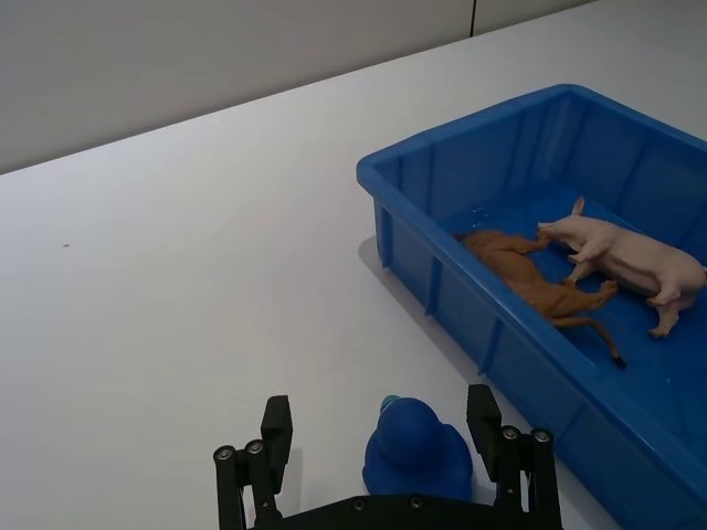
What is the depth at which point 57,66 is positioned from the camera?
36.2 centimetres

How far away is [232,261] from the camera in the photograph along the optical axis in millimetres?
291

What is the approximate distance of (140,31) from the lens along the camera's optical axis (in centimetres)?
37.7

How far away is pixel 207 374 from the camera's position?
0.771 ft

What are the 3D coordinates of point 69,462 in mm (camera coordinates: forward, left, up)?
(205, 136, -97)

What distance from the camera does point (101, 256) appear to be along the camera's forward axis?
0.295 m

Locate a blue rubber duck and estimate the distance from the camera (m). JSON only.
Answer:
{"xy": [417, 453], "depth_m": 0.158}

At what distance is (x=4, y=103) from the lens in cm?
36.0

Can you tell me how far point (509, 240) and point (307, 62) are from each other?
0.339m

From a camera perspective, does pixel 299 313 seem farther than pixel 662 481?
Yes

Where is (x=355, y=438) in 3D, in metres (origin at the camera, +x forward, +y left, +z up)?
(0.210, 0.000, -0.087)

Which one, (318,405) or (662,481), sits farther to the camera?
(318,405)

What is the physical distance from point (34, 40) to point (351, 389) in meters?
0.370

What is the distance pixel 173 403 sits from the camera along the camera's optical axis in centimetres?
22.4

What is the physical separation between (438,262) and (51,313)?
0.235 meters

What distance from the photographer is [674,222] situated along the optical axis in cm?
26.3

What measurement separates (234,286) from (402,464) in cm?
16.1

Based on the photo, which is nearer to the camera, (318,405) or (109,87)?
(318,405)
